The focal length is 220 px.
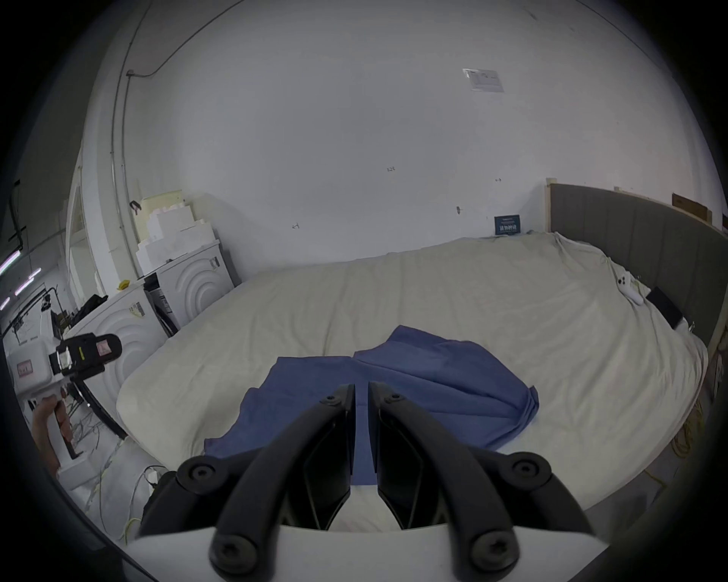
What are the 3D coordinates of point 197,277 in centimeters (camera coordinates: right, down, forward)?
(-104.3, -9.0, 109.1)

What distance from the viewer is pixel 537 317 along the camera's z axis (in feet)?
1.401

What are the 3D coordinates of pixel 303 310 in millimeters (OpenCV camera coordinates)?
(-216, 66, 748)

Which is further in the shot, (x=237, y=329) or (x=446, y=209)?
(x=446, y=209)

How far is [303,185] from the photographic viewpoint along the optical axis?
116.1 cm

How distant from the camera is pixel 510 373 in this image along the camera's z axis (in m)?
0.317

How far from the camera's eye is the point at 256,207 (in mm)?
1263

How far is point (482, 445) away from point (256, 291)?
1.141 m

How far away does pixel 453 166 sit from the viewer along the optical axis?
995 millimetres

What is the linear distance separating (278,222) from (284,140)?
536 millimetres

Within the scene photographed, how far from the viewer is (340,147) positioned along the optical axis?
40.81 inches

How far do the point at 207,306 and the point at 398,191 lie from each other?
4.455 ft

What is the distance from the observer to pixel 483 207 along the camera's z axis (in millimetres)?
1060

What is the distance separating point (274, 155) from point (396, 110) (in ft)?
2.521

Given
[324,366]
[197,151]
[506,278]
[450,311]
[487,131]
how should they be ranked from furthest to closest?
[197,151] > [487,131] > [506,278] > [450,311] > [324,366]

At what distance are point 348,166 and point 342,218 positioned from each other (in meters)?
0.308

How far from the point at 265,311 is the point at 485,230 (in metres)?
1.233

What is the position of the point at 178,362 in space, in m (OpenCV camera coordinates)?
(-0.686, 0.261, 0.576)

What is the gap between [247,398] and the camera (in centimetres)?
39.9

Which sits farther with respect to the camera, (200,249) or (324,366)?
(200,249)

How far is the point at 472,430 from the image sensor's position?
0.835 ft

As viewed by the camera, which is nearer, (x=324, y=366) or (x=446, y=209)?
(x=324, y=366)

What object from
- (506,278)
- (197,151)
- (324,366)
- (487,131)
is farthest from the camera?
(197,151)
